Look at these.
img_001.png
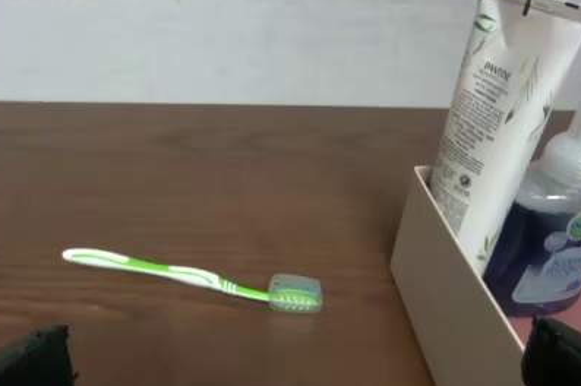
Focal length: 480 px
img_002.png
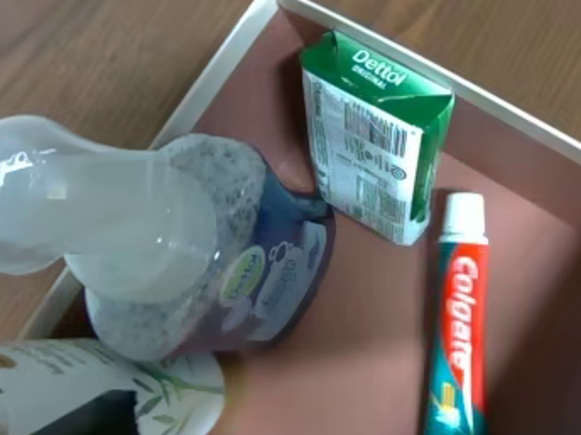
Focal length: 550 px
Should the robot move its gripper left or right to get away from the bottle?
right
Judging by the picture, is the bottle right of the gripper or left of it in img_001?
right
